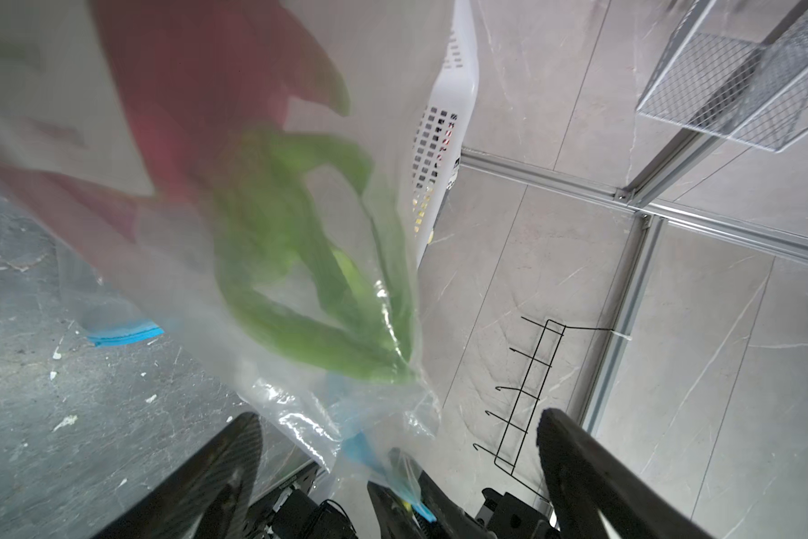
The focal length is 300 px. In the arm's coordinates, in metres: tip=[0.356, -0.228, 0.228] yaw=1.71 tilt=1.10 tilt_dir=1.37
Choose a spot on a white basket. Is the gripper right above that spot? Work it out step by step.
White basket: at (447, 114)
Spot straight below the gripper: (61, 219)
Error right in the image ≈ 0.365 m
Error up in the image ≈ -0.050 m (as if seen from straight overhead; perspective puts the point's pixel above the landing spot)
Image right, in the arm's axes = (cos(yaw), sin(yaw)) = (cos(1.71), sin(1.71)) = (-0.139, 0.990)
Image up, in the arm's axes = (-sin(yaw), cos(yaw)) = (-0.990, -0.139)
Move = error right * image right + error up * image up = 0.365 * (-0.139, 0.990) + (-0.050) * (-0.990, -0.139) = (-0.001, 0.368) m
New position = tip + move = (0.356, -0.228) + (-0.001, 0.368) = (0.355, 0.140) m
Length of the move = sqrt((-0.001)^2 + 0.368^2) = 0.368 m
Lined up (within 0.02 m)? 0.368 >= 0.02, so no
